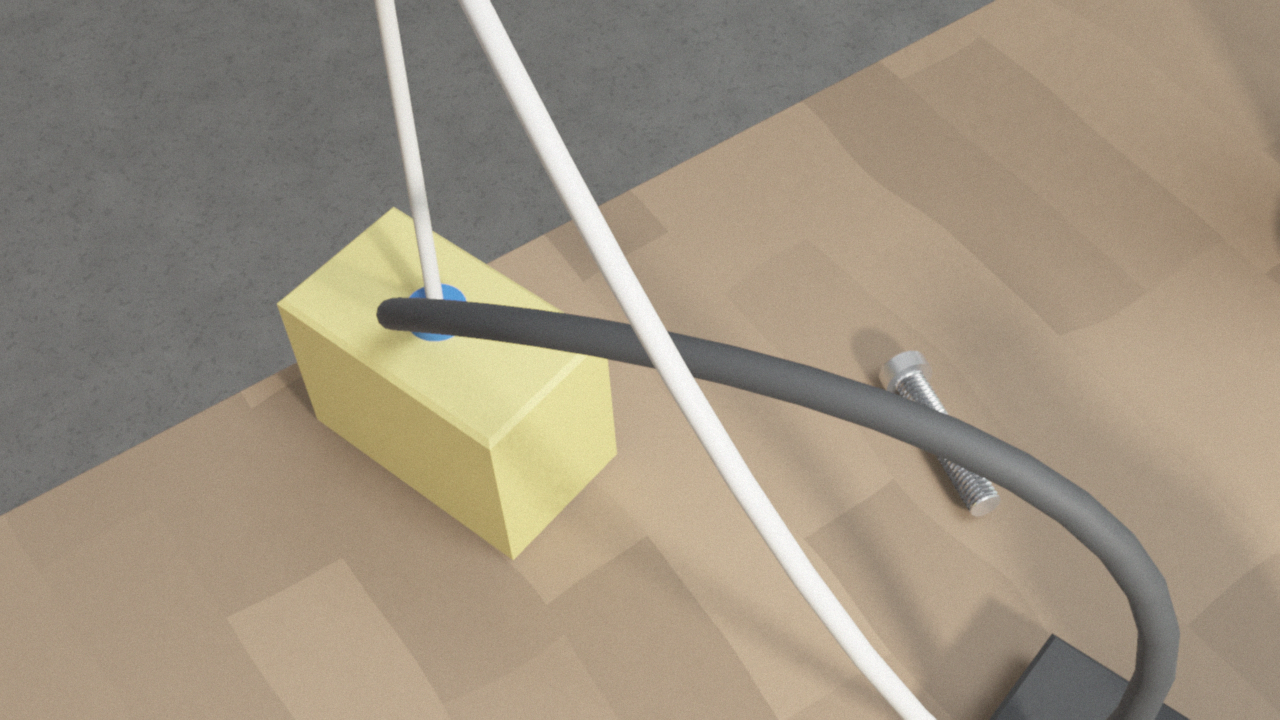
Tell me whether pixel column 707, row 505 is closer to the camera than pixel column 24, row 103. Yes.
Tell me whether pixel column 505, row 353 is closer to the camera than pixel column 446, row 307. No.
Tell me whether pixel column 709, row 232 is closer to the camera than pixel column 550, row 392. No.
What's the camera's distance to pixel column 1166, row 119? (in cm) Around 67.5 cm.
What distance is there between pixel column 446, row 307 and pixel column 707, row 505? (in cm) Around 17.1 cm.
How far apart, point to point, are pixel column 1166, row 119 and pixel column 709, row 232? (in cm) Around 20.5 cm.
